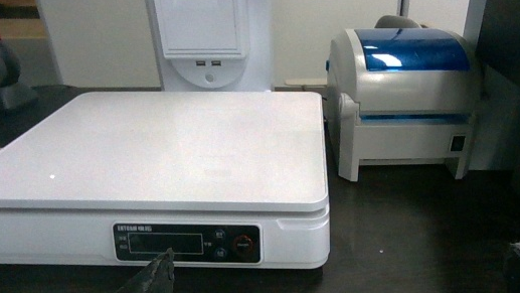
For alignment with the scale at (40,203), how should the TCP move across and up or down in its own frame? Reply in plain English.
Aligning the claw with the scale at (40,203) in the gripper's own frame takes 24.0 cm to the left and 13.2 cm down.
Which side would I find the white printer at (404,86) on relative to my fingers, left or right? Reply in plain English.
Aligning the TCP with the white printer at (404,86) requires a shift to the right.
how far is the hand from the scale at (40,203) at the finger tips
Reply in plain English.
Distance from the claw tips to the scale at (40,203) is estimated at 34.7 cm.
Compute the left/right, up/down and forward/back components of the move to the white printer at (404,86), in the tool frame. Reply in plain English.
In the tool frame, the offset from the fingertips to the white printer at (404,86) is 11.2 cm to the right, 8.1 cm down and 39.1 cm forward.
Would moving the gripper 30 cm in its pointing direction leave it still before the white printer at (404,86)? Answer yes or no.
Yes.
